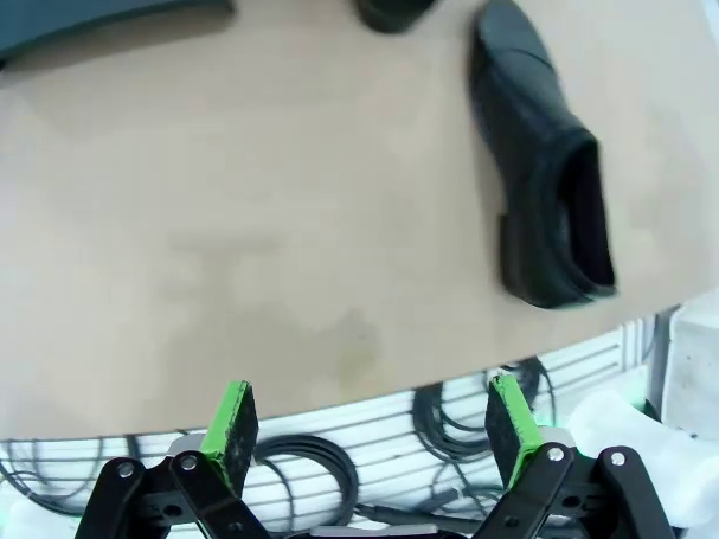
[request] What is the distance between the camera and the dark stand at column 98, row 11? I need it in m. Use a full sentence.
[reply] The camera sees the dark stand at column 98, row 11 at a depth of 0.214 metres.
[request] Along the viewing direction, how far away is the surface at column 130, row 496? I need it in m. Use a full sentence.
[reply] The surface at column 130, row 496 has a depth from the camera of 0.080 metres.
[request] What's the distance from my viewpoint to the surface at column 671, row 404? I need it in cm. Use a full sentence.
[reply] The surface at column 671, row 404 lies at roughly 144.6 centimetres from the camera.
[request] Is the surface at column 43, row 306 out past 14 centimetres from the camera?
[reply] Yes.
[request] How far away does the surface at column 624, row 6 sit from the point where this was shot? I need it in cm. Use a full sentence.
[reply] The estimated depth of the surface at column 624, row 6 from the camera is 37.2 centimetres.
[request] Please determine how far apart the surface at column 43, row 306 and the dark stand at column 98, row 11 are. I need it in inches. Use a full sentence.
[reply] As the crow flies, the surface at column 43, row 306 to the dark stand at column 98, row 11 is 9.0 inches.
